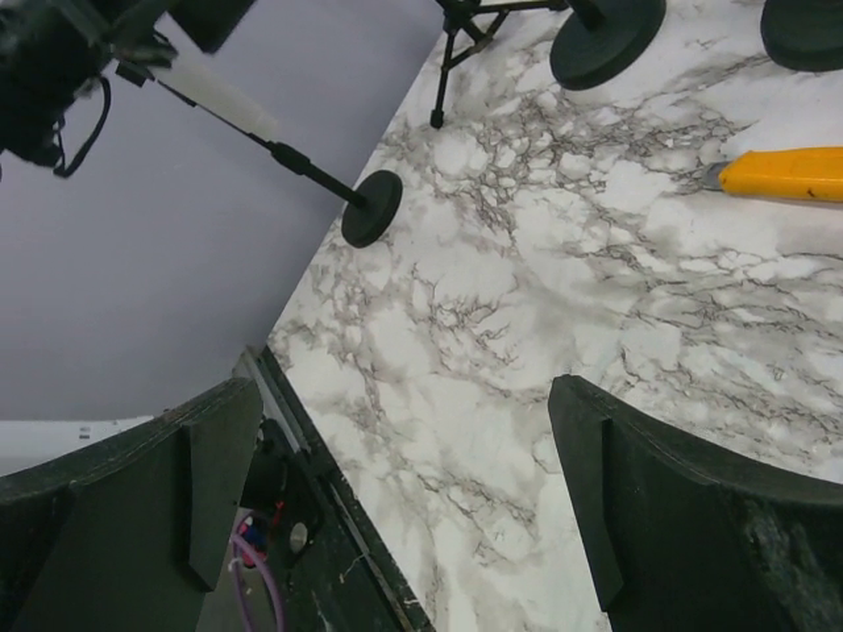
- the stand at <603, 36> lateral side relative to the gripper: right
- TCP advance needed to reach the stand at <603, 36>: 40.4 cm
